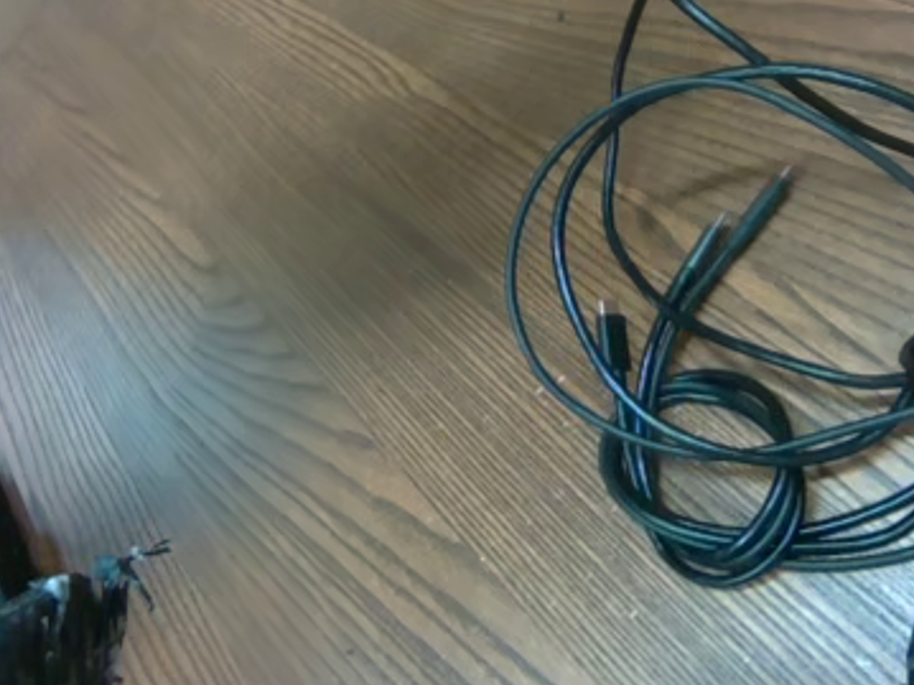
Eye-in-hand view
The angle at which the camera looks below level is 50°.
